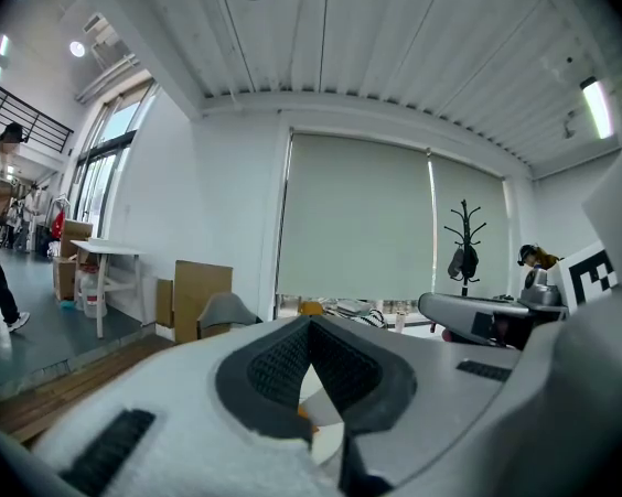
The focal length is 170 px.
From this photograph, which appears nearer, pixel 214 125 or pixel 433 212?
pixel 214 125

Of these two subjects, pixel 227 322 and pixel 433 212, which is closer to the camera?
pixel 227 322

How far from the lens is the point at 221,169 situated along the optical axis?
1.421 meters

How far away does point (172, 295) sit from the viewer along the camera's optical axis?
1348mm

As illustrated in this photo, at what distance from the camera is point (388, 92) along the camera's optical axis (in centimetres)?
122.9

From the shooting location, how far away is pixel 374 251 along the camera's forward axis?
165.7 cm

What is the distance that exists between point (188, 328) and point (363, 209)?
2.133m

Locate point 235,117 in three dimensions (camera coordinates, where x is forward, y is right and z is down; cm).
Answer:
(143.5, -84.4, -145.4)

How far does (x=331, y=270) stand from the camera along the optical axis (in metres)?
1.638

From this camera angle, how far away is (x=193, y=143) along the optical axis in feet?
4.629

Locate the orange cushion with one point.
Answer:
[302,411]

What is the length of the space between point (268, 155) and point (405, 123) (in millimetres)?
1589

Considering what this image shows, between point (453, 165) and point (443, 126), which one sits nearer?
point (443, 126)

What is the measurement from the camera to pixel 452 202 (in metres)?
1.690

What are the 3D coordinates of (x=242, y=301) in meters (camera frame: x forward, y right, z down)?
(1.394, -0.611, 0.479)

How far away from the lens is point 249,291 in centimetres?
140.8

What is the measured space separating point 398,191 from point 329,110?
1.166 metres

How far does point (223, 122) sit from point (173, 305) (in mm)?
2015
